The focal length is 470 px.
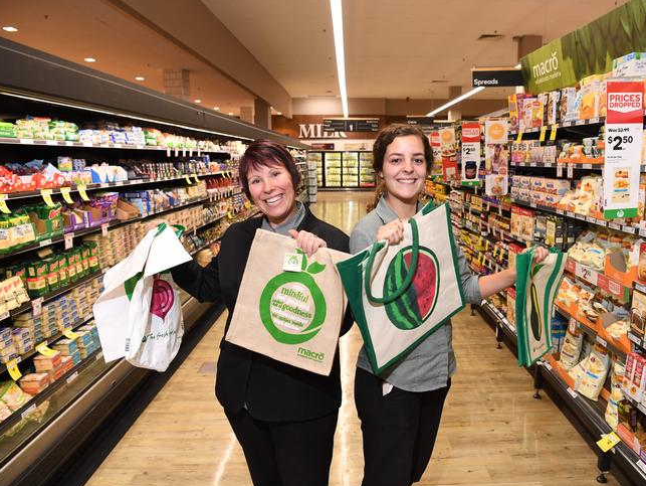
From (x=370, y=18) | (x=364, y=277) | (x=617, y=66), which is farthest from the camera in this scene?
(x=370, y=18)

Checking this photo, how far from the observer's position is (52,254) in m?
2.98

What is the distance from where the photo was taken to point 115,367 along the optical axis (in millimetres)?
3341

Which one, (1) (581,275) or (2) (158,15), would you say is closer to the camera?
(1) (581,275)

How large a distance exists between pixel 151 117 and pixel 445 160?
378 cm

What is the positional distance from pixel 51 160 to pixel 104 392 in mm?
1644

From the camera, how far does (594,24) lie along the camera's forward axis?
3.24 meters

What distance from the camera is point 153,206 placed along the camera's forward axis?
4311 mm

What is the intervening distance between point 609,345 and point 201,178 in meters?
5.10

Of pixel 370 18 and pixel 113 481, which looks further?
pixel 370 18

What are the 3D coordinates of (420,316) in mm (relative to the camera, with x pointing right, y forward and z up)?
(320, 1534, -241)

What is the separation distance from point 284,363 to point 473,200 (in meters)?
4.39

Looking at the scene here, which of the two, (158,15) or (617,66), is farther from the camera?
(158,15)

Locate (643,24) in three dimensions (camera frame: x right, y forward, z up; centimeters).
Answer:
(184, 268, 125)

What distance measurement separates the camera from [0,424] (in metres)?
2.29

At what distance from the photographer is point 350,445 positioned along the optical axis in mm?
3003

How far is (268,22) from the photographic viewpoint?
8.59 m

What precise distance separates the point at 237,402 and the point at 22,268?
1.87 m

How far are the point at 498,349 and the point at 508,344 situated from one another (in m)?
0.12

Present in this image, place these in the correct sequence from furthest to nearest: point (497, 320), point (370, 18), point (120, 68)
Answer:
point (120, 68) > point (370, 18) > point (497, 320)

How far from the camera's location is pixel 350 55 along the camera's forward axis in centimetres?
1153

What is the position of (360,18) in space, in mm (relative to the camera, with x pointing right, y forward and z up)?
(665, 8364, 4010)

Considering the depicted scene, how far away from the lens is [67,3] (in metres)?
5.87
